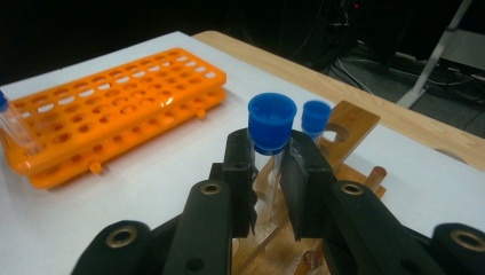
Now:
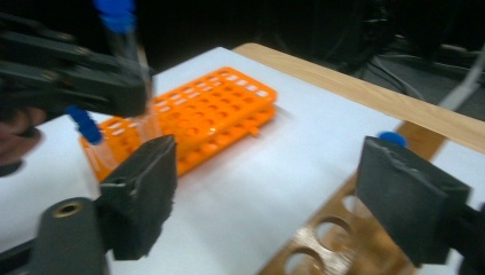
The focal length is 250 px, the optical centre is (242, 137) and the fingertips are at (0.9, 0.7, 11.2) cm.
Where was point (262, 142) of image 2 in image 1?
[209, 126]
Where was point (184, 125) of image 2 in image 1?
[122, 103]
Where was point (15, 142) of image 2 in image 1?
out of view
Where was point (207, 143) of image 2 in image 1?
[147, 123]
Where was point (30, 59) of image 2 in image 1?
out of view
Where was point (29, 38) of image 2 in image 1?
out of view
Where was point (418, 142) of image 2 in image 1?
[353, 121]
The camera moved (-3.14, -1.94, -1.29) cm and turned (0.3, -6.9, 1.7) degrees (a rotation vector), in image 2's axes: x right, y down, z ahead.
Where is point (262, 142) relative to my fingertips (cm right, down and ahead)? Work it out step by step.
In image 1: (209, 126)
Lens distortion: small
With the camera's turn undone = (209, 126) rotated by (-0.3, 6.9, -1.7) degrees = (239, 128)
Parallax in x = 239 − 262 = -23 px
Pixels from centre = 239 − 242 = -3 px
Depth = (focal length × move right − pixels from centre × move ahead) / parallax = (250 × (-3.14) − (-3) × (-1.29)) / (-23) = (-785 − 3.87) / (-23) = -788.87 / (-23) = 34.3 cm
Right of the camera = (x − centre x) × depth / focal length = (262 − 242) × 34.3 / 250 = 2.7 cm
Down from the camera = (y − centre y) × depth / focal length = (142 − 137) × 34.3 / 250 = 0.7 cm
Offset = (right, down, depth) − fingertips = (2.7, 0.7, 34.3) − (0.9, 0.7, 11.2) = (1.8, 0.0, 23.1) cm
Would closing now pinch that exact spot? no
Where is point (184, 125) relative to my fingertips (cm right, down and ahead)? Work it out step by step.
In image 1: (122, 103)
Lens distortion: small
With the camera's turn undone = (122, 103) rotated by (-0.3, 6.9, -1.7) degrees = (156, 109)
Parallax in x = 156 − 184 = -28 px
Pixels from centre = 156 − 242 = -86 px
Depth = (focal length × move right − pixels from centre × move ahead) / parallax = (250 × (-3.14) − (-86) × (-1.29)) / (-28) = (-785 − 110.94) / (-28) = -895.94 / (-28) = 32.0 cm
Right of the camera = (x − centre x) × depth / focal length = (184 − 242) × 32.0 / 250 = -7.4 cm
Down from the camera = (y − centre y) × depth / focal length = (125 − 137) × 32.0 / 250 = -1.5 cm
Offset = (right, down, depth) − fingertips = (-7.4, -1.5, 32.0) − (0.9, 0.7, 11.2) = (-8.3, -2.2, 20.8) cm
Would closing now pinch that exact spot? no
